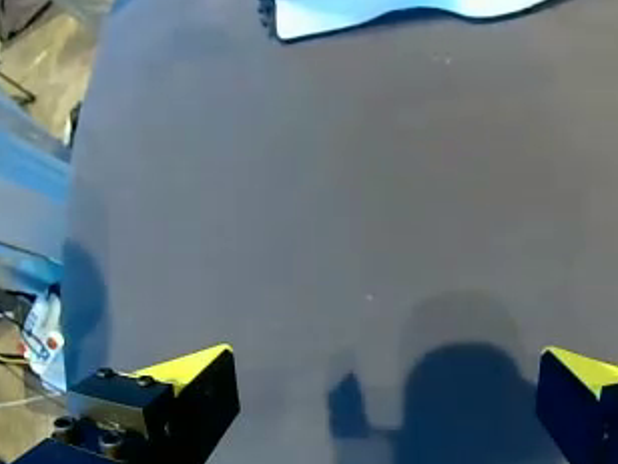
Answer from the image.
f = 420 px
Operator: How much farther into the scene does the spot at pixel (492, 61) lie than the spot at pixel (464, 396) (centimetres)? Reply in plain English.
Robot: Subtracting the depth of the spot at pixel (464, 396) from that of the spot at pixel (492, 61) gives 3.8 cm.
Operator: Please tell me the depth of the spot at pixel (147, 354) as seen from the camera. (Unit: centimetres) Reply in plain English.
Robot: The spot at pixel (147, 354) sits 29.6 cm from the camera.
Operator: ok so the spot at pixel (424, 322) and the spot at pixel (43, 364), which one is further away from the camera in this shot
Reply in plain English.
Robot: From the camera's viewpoint, the farther of the spot at pixel (424, 322) and the spot at pixel (43, 364) is the spot at pixel (43, 364).
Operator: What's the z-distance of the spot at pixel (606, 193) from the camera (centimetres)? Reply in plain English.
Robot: The camera is separated from the spot at pixel (606, 193) by 21.1 cm.
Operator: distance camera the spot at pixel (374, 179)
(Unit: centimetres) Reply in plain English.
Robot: Looking through the camera, the spot at pixel (374, 179) is about 26.6 cm away.
